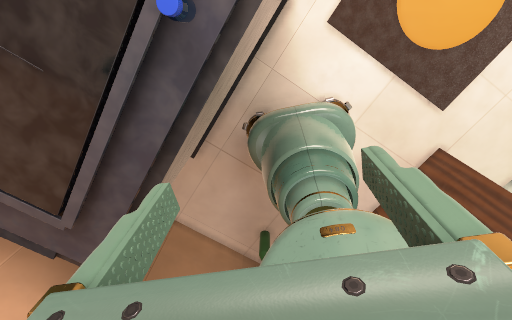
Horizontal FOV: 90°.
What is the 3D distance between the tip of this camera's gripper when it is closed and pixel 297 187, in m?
0.61

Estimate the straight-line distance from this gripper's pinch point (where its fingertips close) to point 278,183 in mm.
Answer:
672

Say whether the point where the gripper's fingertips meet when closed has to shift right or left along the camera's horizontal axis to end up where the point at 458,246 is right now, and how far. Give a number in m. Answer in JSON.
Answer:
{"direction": "right", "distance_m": 0.040}

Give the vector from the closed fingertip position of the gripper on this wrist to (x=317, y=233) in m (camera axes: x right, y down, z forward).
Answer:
(0.105, 0.119, 0.310)

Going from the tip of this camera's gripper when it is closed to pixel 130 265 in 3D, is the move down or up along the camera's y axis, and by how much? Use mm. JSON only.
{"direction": "down", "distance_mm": 32}

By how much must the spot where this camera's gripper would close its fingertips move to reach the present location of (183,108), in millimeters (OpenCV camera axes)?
(-133, -103, 307)

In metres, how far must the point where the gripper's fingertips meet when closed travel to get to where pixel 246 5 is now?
0.34

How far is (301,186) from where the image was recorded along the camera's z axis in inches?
29.19

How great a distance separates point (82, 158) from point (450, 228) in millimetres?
547

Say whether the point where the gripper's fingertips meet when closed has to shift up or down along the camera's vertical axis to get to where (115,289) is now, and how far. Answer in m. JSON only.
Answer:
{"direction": "down", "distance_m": 0.022}

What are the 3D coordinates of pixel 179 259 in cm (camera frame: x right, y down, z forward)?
(-42.0, 54.7, 142.3)

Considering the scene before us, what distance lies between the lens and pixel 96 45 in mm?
380

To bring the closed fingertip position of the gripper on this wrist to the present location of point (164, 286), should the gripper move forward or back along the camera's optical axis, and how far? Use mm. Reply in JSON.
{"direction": "back", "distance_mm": 87}

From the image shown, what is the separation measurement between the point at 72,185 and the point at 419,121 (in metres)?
1.45

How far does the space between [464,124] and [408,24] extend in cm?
59.3

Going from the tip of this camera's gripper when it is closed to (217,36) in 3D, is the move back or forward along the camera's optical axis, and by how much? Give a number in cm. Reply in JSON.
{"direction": "forward", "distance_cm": 24.0}

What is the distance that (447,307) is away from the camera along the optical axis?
4.6 centimetres

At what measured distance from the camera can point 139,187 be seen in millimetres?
513

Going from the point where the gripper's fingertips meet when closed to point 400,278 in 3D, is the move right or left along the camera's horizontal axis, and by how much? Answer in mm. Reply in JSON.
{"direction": "right", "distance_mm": 25}

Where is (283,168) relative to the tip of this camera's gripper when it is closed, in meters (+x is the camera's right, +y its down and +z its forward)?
(0.083, 0.015, 0.678)
